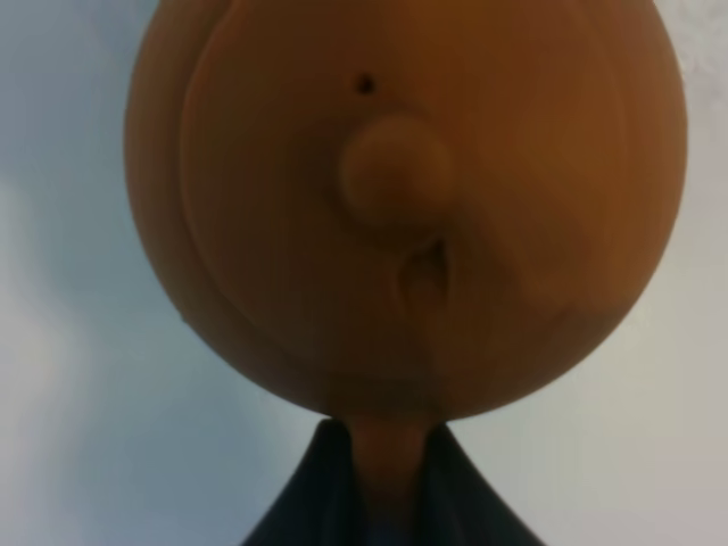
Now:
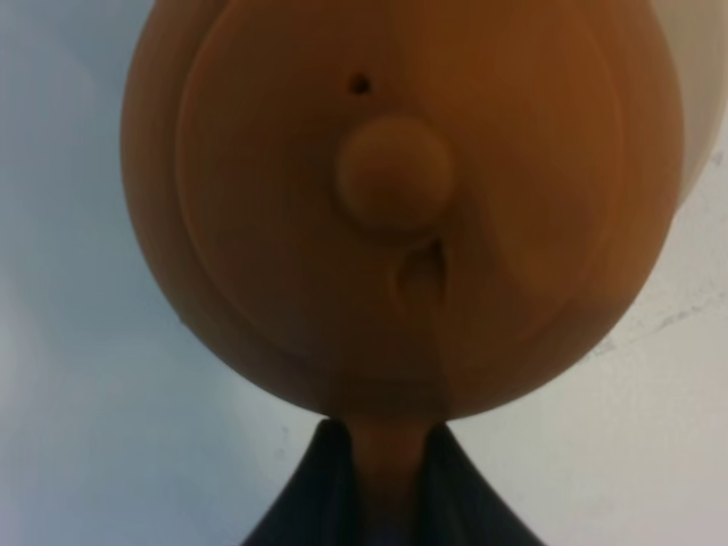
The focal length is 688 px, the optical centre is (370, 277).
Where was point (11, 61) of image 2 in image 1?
[34, 90]
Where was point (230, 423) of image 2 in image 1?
[235, 388]
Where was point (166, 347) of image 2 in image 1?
[177, 325]
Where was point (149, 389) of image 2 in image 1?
[165, 362]
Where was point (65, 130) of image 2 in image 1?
[82, 144]
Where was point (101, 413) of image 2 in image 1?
[126, 384]
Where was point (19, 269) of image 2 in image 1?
[50, 264]
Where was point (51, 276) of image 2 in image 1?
[77, 270]
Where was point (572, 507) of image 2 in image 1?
[534, 445]
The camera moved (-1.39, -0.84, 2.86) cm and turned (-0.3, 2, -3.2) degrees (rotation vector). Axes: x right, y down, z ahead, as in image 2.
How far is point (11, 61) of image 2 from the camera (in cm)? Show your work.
Same point in image 1: (34, 90)
Lens distortion: small
Without the rotation = (34, 90) rotated by (0.3, -2, 3.2) degrees = (15, 63)
Shift in x = 15 - 11 = 4 px, too small to triangulate
Depth: about 16.7 cm
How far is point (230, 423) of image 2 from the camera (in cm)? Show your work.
Same point in image 1: (235, 388)
Lens distortion: small
Without the rotation = (235, 388) rotated by (0.3, -2, 3.2) degrees = (204, 377)
Shift in y = 377 - 423 = -46 px
Pixels from centre = 377 - 277 = 100 px
Depth = (focal length * move down - pixels from centre * move ahead) / shift = (688 * (-0.84) - 100 * 2.86) / (-46) = (-577.92 - 286) / (-46) = -863.92 / (-46) = 18.8 cm
